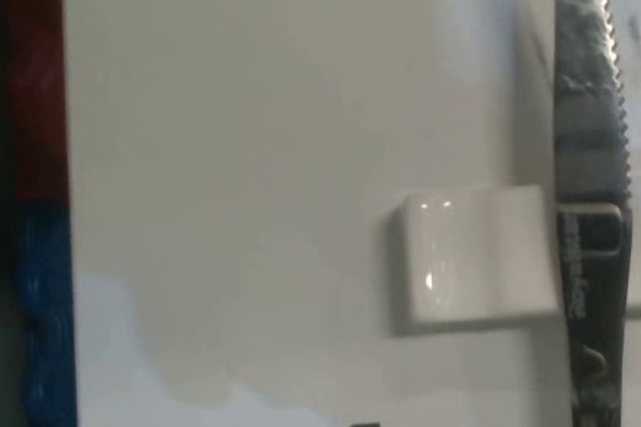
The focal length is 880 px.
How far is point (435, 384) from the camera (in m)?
0.22
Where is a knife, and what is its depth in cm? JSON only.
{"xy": [590, 143], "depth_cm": 20.7}
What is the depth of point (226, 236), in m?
0.23
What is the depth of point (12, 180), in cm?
45.0
